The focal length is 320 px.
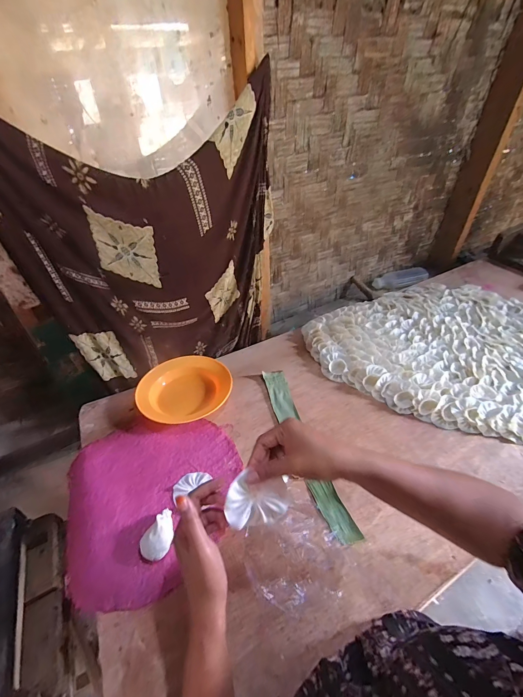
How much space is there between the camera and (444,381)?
0.72 metres

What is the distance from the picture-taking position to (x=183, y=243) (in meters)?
0.67

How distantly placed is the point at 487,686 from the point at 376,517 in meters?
0.32

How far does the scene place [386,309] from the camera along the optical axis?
0.97 metres

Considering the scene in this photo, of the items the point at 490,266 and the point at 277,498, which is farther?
the point at 490,266

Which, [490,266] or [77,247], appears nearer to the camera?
[77,247]

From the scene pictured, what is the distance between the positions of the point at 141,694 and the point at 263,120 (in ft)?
3.00

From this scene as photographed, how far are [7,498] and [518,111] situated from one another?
180.8 centimetres

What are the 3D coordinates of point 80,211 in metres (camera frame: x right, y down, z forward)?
(-0.316, -0.239, 0.551)

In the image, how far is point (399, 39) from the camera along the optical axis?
75.3 cm

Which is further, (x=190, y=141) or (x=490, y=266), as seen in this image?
(x=490, y=266)

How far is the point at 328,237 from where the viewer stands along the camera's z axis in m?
1.04

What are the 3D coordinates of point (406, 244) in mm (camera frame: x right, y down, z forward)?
(564, -405, 1231)

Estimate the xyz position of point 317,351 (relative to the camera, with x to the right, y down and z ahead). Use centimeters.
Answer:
(15.1, 0.9, 85.6)

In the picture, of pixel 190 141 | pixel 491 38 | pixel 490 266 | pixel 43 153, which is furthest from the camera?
pixel 490 266

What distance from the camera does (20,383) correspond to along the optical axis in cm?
79.7

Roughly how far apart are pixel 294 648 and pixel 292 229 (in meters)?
0.93

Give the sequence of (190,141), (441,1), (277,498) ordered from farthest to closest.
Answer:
(441,1) → (190,141) → (277,498)

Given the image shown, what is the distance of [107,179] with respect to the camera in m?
0.55

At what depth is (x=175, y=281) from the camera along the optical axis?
2.334 feet

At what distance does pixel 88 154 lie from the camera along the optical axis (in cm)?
59.5

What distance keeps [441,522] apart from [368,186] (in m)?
0.98

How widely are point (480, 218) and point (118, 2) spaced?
139.5cm
